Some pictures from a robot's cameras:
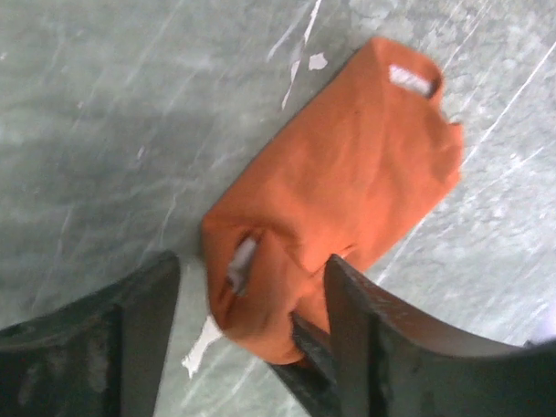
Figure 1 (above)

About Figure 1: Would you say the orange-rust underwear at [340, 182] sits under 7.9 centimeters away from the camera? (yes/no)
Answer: No
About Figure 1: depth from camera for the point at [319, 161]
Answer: 15.3 centimeters
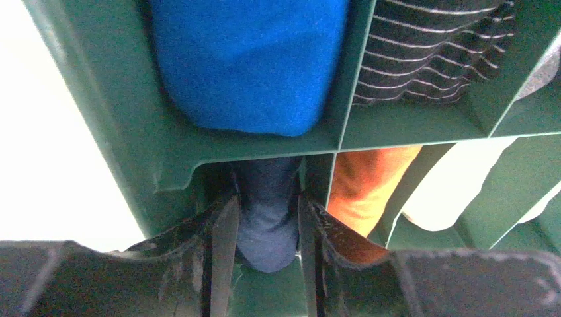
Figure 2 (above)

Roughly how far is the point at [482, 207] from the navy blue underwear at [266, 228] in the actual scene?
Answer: 14.1 centimeters
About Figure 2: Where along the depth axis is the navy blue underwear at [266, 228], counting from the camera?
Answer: 14.5 centimeters
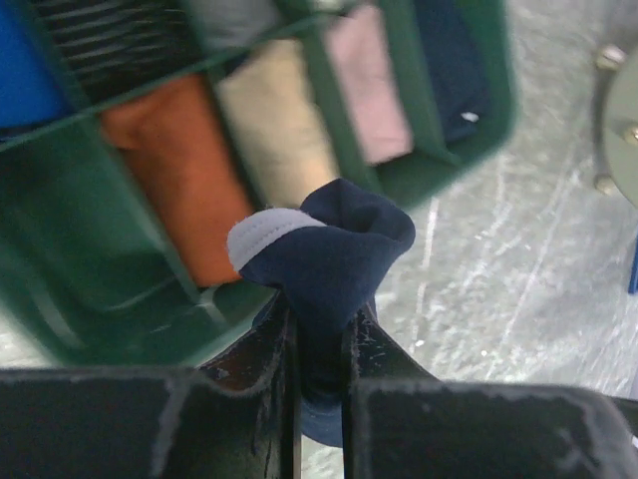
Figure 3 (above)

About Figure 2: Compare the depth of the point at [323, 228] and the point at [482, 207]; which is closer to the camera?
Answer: The point at [323, 228]
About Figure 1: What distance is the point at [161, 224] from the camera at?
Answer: 14.1 centimeters
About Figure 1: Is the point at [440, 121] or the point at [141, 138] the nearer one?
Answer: The point at [141, 138]
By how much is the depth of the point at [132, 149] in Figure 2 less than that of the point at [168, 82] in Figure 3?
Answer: 12.8 centimeters
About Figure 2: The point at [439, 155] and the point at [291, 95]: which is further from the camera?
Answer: The point at [439, 155]
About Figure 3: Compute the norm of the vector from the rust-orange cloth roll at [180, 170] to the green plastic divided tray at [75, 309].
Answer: 9.1 centimeters
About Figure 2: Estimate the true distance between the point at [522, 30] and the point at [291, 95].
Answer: 7.7 centimeters
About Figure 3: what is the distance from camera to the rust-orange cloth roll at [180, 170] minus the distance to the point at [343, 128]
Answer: -4.2 centimeters
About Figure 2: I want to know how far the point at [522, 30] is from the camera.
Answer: 8.9 centimeters
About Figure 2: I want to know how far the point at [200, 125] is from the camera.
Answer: 9.1 centimeters
